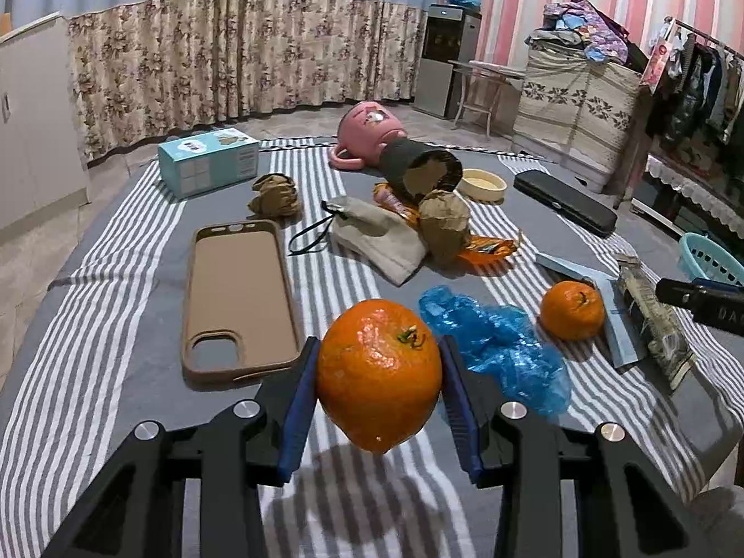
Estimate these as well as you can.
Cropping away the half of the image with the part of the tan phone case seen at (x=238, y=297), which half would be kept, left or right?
right

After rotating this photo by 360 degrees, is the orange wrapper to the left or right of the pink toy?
right

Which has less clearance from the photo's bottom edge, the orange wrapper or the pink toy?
the orange wrapper

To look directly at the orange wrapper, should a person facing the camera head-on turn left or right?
left

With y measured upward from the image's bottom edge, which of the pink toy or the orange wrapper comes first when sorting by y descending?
the pink toy

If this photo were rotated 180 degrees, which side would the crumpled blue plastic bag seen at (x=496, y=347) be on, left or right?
left

